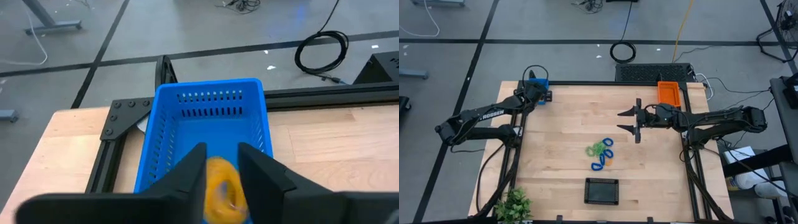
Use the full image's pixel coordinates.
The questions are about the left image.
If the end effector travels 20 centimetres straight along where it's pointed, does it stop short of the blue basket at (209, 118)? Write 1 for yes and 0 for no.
0
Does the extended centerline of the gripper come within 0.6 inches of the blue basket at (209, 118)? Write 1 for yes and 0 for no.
0
